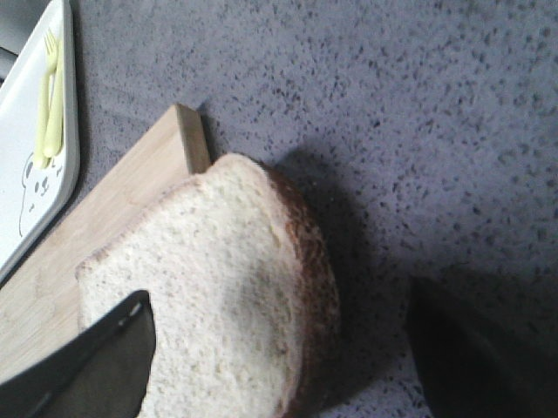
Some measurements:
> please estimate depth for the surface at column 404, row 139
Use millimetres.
151 millimetres.
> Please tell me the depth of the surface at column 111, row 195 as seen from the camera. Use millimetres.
257 millimetres.
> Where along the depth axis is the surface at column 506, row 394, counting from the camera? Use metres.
0.069 metres.
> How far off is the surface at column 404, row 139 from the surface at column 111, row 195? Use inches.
7.1 inches.
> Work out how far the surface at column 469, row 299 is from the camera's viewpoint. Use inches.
4.9 inches.
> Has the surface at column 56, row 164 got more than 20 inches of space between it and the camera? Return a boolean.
False
